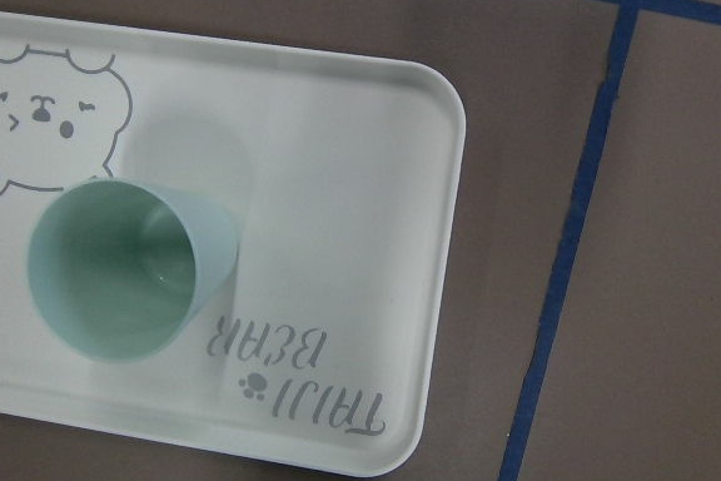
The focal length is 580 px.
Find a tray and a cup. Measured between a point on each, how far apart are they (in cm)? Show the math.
Tray: at (329, 152), depth ≈ 31.0 cm
Cup: at (129, 256), depth ≈ 30.8 cm
Offset in the image plane ≈ 12.0 cm
Depth offset = 31.0 − 30.8 = 0.2 cm
Distance = √(offset in the image plane² + depth offset²) = √(12.0² + 0.2²) = 12.0 cm
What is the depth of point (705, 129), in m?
0.297
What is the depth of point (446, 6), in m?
0.303
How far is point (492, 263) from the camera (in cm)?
30.9
